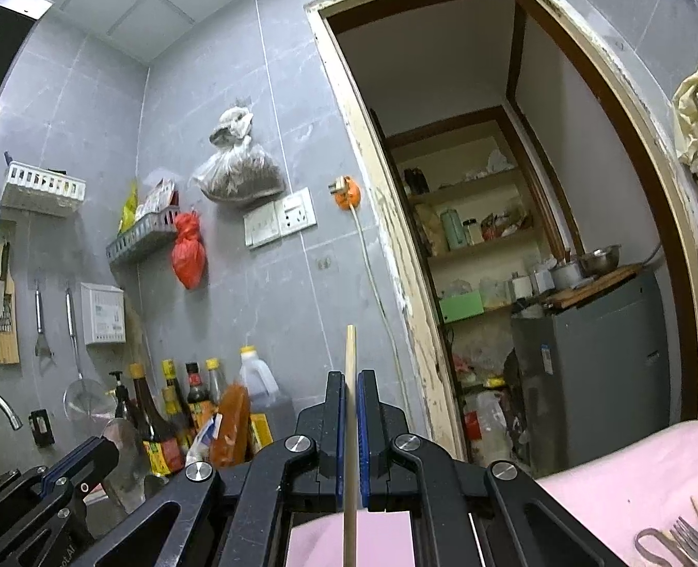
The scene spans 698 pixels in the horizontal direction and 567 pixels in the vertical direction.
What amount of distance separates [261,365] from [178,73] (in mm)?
1129

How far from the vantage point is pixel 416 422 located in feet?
1.84

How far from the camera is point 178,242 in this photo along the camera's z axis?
0.69m

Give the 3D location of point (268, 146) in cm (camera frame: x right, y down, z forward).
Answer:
(-19.3, -33.4, 70.3)

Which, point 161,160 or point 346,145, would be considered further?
point 161,160

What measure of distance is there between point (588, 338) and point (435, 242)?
1.18 m

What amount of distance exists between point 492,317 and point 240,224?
1.54 metres

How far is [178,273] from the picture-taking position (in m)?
0.67

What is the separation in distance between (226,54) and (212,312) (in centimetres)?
85.6

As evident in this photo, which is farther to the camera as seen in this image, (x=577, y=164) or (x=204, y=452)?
(x=577, y=164)

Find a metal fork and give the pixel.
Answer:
[694,540]

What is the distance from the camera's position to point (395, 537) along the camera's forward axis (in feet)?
0.77

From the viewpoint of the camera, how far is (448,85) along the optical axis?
1.58 meters

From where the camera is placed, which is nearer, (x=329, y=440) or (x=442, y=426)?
(x=329, y=440)

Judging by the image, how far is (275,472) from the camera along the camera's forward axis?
2.53 inches

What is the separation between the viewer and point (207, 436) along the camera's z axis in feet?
1.78

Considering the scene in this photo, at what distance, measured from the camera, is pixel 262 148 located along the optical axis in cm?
65.8

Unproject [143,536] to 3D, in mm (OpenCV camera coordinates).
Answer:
(-43, 52, 39)
